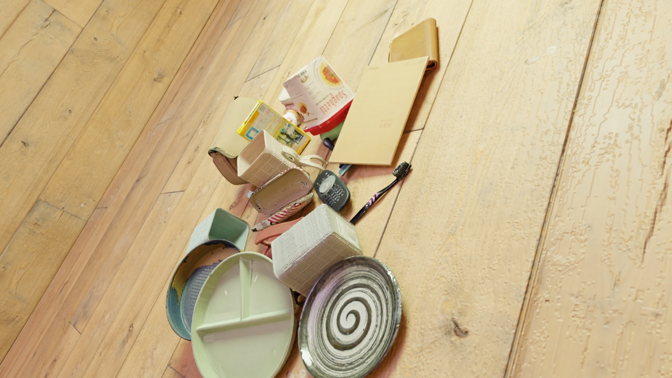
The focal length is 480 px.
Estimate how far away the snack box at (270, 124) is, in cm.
104.9
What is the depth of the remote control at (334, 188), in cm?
86.4
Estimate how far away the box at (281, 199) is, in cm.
94.5
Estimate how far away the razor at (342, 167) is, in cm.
92.2
